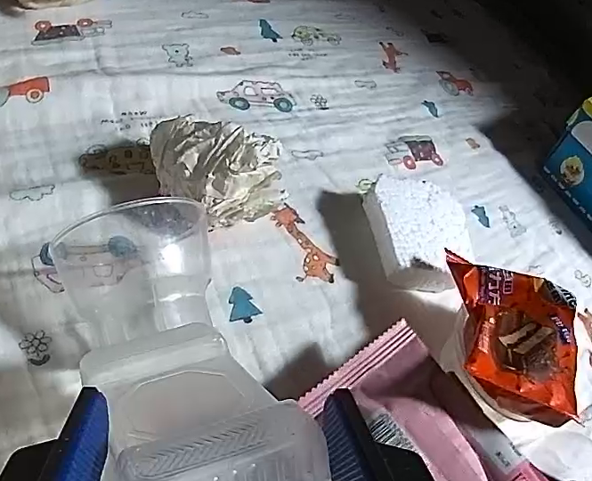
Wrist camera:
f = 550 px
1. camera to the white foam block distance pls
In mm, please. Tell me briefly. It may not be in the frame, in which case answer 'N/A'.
292mm.
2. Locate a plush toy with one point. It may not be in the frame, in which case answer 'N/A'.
N/A
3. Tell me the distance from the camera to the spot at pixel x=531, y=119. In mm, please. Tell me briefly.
Approximately 507mm.
